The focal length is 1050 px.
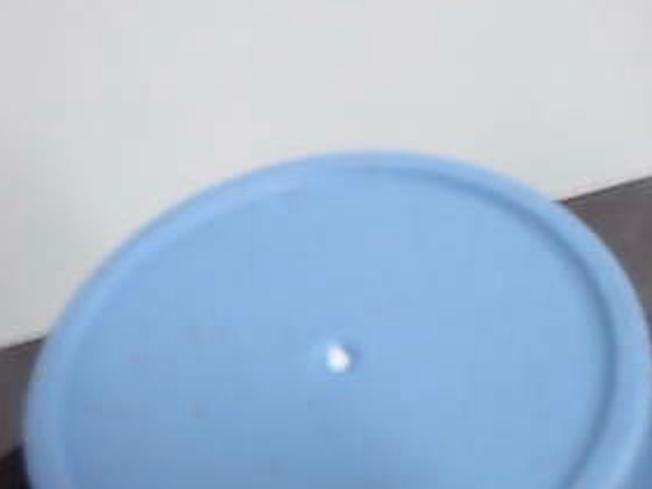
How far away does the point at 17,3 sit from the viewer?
659mm

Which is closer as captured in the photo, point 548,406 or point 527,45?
point 548,406

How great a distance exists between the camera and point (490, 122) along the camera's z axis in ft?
2.97

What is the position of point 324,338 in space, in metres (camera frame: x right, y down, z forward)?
(0.000, 0.008, 0.095)

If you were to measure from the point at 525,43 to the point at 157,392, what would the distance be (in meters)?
0.83

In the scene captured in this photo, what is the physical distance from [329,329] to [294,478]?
1.5cm

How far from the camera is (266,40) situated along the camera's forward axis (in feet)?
2.49

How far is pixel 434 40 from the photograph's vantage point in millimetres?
831

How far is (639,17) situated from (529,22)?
0.12 m

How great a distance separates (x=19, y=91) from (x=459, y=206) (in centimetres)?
62.9

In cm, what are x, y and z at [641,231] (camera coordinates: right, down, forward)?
(29.0, -1.2, 96.0)

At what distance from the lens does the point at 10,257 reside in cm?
74.4

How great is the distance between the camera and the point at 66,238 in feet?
2.49

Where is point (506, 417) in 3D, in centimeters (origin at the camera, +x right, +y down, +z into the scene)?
(1.5, 1.4, 8.7)

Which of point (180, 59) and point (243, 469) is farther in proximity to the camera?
point (180, 59)

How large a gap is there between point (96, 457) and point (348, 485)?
22 mm

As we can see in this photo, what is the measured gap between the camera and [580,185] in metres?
1.00

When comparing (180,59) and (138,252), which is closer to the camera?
(138,252)

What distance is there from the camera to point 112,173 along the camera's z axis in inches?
29.59

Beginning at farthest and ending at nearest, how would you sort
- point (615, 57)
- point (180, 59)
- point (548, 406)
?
point (615, 57), point (180, 59), point (548, 406)

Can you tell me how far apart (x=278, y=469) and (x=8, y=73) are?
636 millimetres

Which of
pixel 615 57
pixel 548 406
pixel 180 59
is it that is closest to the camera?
pixel 548 406

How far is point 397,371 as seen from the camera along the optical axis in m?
0.09
